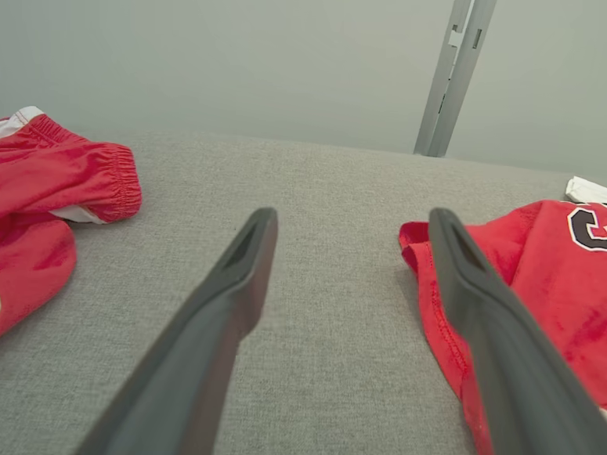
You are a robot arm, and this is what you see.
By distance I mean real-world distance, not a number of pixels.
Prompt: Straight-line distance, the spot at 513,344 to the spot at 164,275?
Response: Close to 23.3 centimeters.

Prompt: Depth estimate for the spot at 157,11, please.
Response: The spot at 157,11 sits about 63.2 centimeters away.

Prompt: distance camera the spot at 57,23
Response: 64.2 centimeters, roughly.

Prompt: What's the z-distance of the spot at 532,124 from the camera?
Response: The camera is 75.5 centimeters from the spot at 532,124.

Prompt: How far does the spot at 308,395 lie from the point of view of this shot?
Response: 20.8 centimeters.

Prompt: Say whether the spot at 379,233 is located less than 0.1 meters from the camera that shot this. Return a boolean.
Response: false

